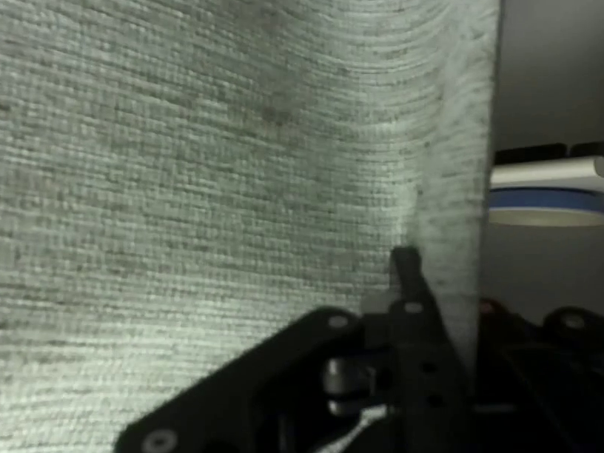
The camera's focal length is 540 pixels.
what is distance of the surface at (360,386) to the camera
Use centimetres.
About 12.5 centimetres.
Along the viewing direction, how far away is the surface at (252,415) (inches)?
Around 3.7 inches.
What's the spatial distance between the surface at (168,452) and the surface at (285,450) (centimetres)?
roughly 2.9 centimetres
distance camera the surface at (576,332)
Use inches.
Estimated at 4.6 inches.
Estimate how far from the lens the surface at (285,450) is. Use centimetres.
10.7 centimetres.
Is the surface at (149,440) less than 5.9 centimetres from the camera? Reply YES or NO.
NO
